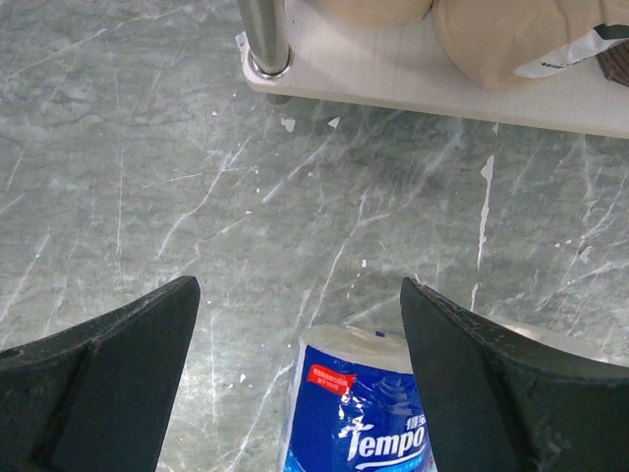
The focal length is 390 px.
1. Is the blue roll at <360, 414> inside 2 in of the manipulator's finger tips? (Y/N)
N
